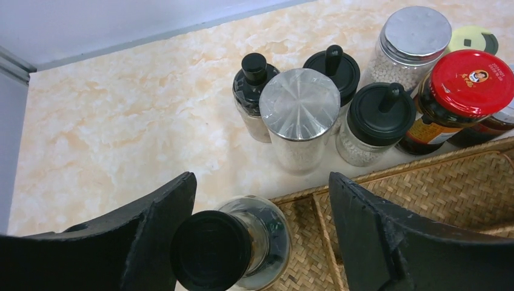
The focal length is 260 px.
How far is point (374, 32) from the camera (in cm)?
41.6
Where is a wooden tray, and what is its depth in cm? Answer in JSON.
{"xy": [454, 186], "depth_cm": 32.6}
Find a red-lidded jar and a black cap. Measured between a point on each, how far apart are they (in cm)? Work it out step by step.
Red-lidded jar: pixel (466, 88), depth ≈ 22.6 cm
Black cap: pixel (211, 242), depth ≈ 9.9 cm
Gap in the image plane ≈ 21.6 cm
Depth gap = 22.6 − 9.9 = 12.7 cm
Straight-line distance = √(gap in the image plane² + depth gap²) = √(21.6² + 12.7²) = 25.1 cm
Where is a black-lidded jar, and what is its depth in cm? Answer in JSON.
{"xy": [257, 72], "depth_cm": 26.0}
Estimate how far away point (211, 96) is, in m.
0.419
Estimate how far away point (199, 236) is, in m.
0.101
